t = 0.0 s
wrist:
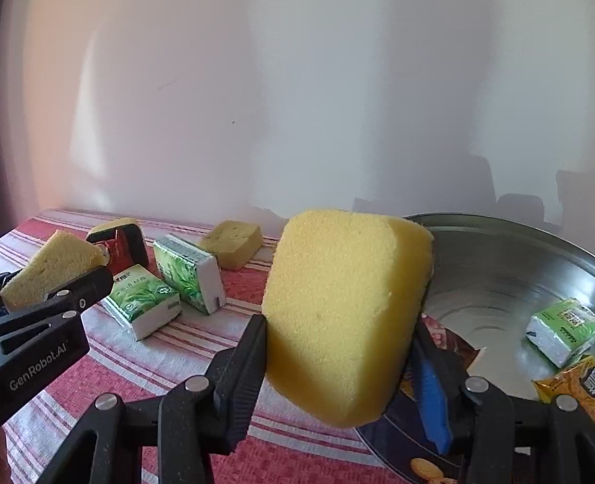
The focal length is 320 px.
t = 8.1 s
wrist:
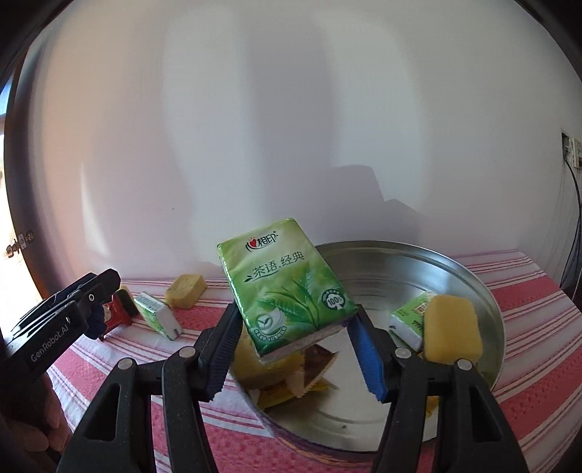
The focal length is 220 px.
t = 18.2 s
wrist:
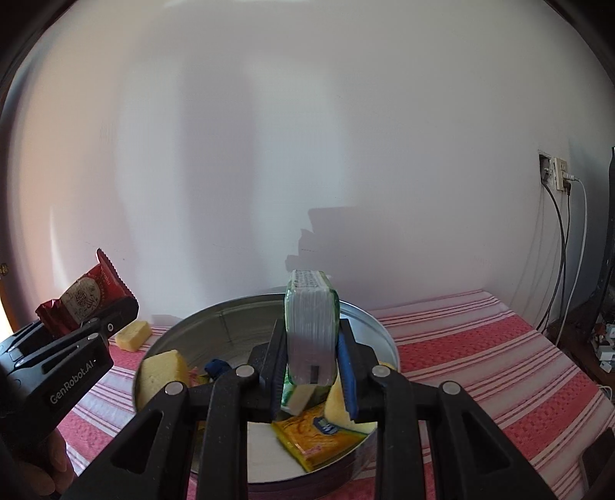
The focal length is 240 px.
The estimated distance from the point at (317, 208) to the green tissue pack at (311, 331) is 0.192 metres.
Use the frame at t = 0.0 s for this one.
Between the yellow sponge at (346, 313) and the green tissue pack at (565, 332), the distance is 0.209 metres.
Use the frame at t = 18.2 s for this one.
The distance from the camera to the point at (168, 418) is 0.053 metres.
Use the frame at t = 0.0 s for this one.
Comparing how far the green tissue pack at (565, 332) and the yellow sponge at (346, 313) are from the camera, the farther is the green tissue pack.
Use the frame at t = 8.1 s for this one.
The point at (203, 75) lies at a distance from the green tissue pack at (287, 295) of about 0.346 metres.
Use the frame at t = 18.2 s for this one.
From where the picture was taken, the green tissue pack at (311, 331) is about 0.107 metres away.
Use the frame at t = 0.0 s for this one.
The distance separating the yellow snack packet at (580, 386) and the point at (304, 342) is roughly 0.192 metres.
